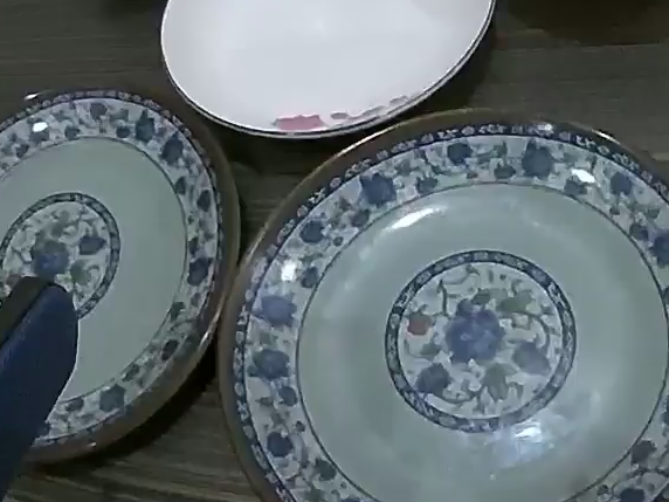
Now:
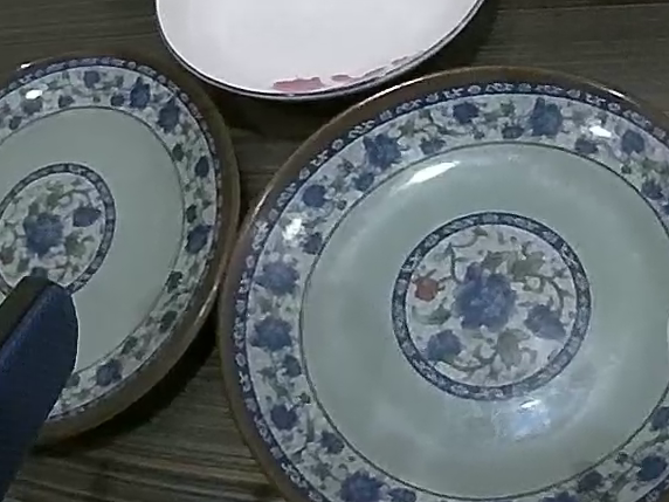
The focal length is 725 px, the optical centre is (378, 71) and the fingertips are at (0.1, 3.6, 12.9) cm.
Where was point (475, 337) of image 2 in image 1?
[464, 371]
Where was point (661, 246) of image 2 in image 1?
[645, 286]
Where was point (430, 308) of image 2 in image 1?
[422, 342]
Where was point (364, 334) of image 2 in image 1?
[358, 366]
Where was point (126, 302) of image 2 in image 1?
[130, 330]
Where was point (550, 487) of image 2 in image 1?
out of view
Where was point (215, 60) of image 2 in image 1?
[218, 95]
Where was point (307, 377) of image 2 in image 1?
[302, 406]
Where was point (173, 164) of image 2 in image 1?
[176, 197]
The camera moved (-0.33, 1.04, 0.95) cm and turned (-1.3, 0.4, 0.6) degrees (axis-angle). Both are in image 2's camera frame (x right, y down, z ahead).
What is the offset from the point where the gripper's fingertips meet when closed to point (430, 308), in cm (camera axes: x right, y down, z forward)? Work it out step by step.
Match in image 1: (422, 342)
Lens distortion: too large to triangulate
Depth by eye ~ 25.6 cm
Right of the camera ~ 1.9 cm
Down from the camera ~ 8.7 cm
From the fingertips = (right, down, depth) - fingertips = (1.9, 8.7, 25.6) - (0.1, 3.6, 12.9) = (1.8, 5.1, 12.7) cm
If I closed now, would that point be between the fingertips? no
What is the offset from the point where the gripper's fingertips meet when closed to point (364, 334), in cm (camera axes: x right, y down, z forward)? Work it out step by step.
Match in image 1: (358, 366)
Lens distortion: too large to triangulate
Depth by eye ~ 25.4 cm
Right of the camera ~ -0.5 cm
Down from the camera ~ 9.7 cm
From the fingertips = (right, down, depth) - fingertips = (-0.5, 9.7, 25.4) - (0.1, 3.6, 12.9) = (-0.6, 6.1, 12.5) cm
If I closed now, would that point be between the fingertips? no
